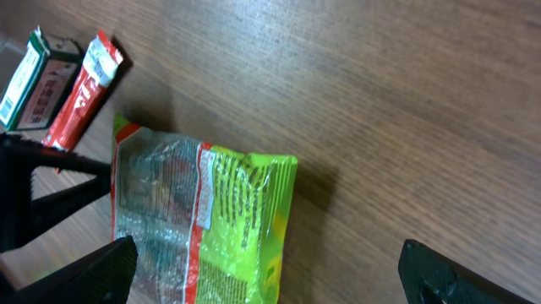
[INFO] the green packet at <201, 194> ahead of fingertips along the tool axis: 7.1cm.
[INFO] sideways alignment to the green packet at <201, 194>: 4.1cm to the left.
